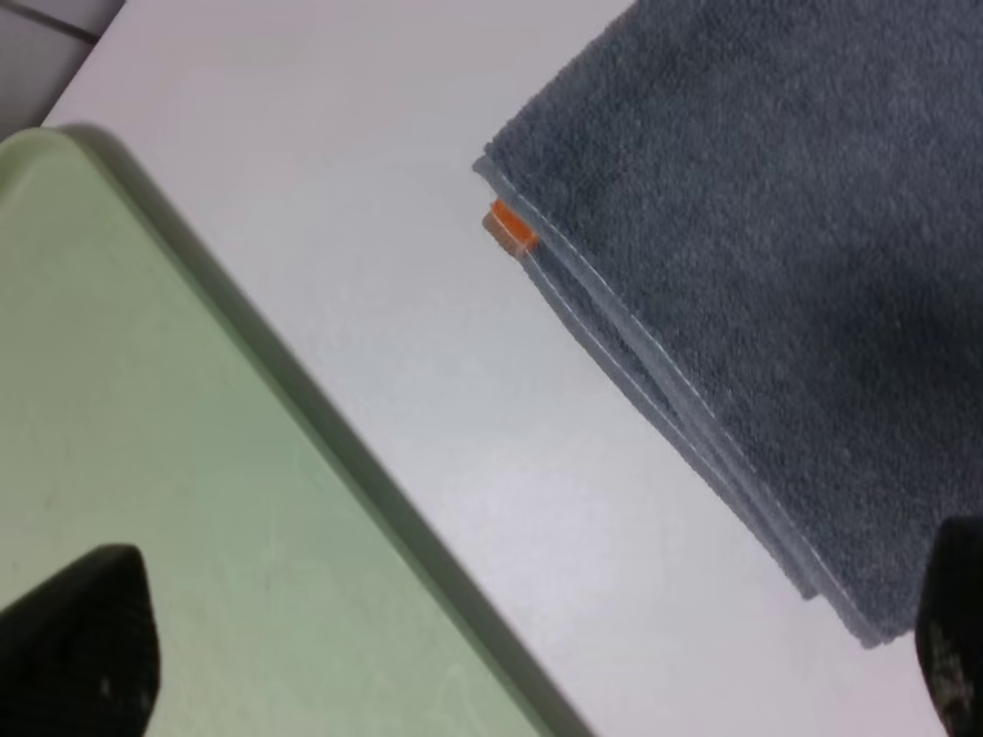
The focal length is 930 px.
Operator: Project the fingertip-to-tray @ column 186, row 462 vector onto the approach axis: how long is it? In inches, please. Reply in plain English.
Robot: That'd be 8.0 inches.
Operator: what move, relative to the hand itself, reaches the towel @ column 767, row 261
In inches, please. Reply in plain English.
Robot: Looks like 2.8 inches to the right, 0.1 inches up and 5.9 inches forward.
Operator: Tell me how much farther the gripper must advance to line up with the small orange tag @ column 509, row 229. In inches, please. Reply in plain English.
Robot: About 7.3 inches, forward only.
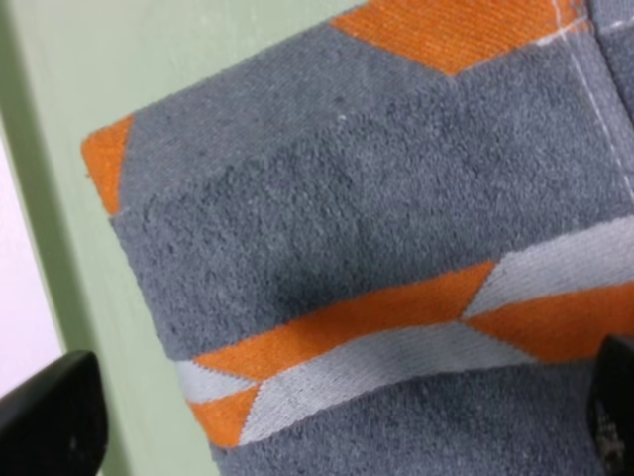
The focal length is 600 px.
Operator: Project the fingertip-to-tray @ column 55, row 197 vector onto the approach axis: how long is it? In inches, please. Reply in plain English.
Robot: That'd be 4.7 inches.
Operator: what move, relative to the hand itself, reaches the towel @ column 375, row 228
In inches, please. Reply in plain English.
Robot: Looks like 0.5 inches to the right, 0.6 inches up and 2.0 inches forward.
